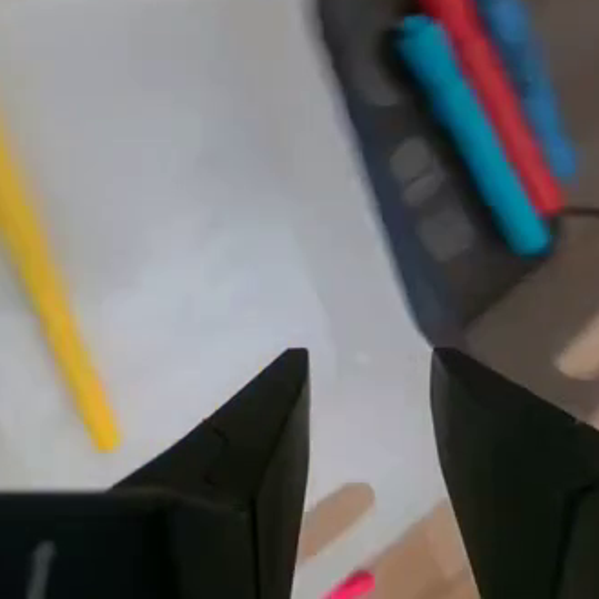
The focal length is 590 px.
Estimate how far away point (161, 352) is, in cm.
21.8
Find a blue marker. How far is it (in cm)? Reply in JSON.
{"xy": [423, 44], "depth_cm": 23.5}
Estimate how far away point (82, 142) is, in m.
0.194
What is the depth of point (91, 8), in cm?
19.0
